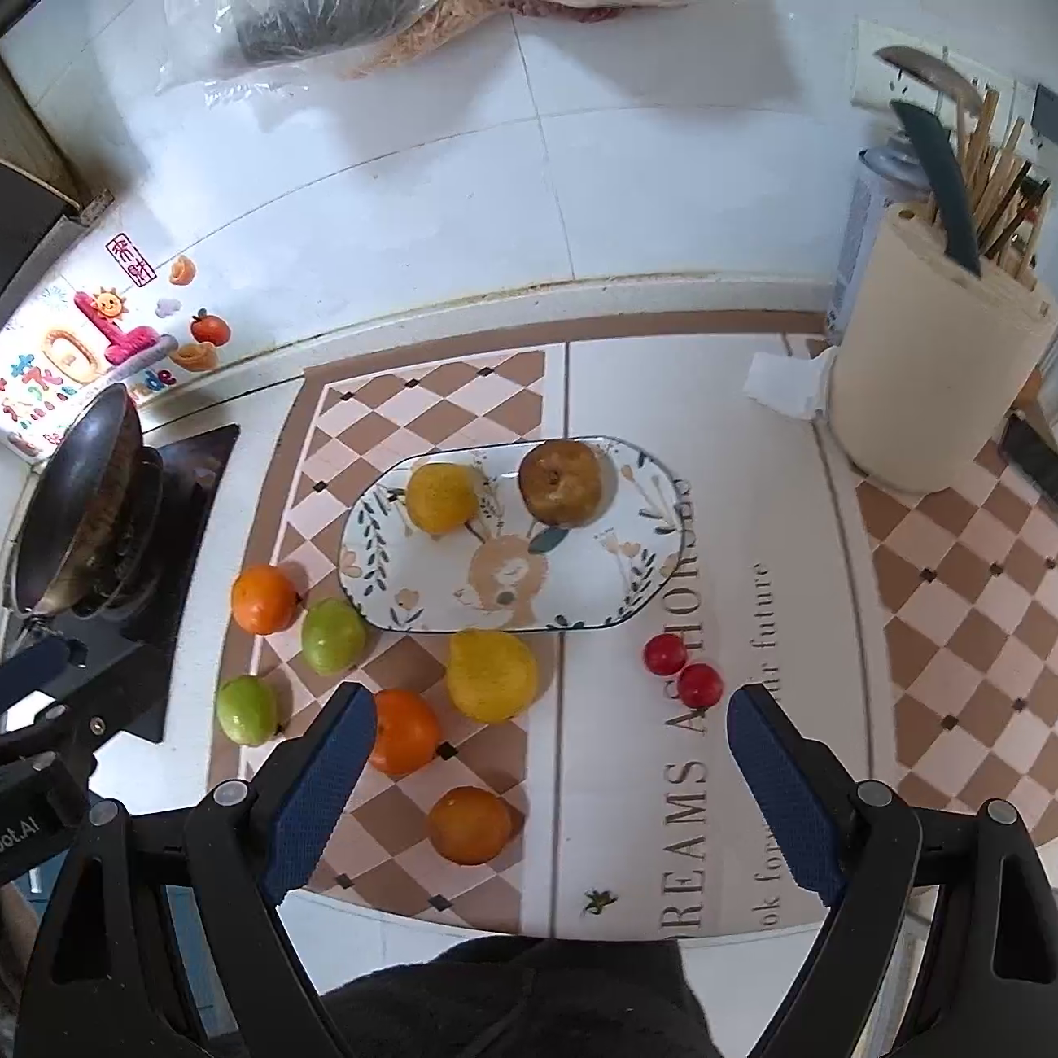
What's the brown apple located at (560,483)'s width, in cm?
5.9 centimetres
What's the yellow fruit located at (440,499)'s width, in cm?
5.5 centimetres
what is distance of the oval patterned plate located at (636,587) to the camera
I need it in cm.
35.3 centimetres
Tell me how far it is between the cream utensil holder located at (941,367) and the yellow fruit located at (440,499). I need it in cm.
37.2 centimetres
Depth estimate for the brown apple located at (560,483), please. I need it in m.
0.344 metres
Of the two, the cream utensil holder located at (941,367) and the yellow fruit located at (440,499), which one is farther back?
The yellow fruit
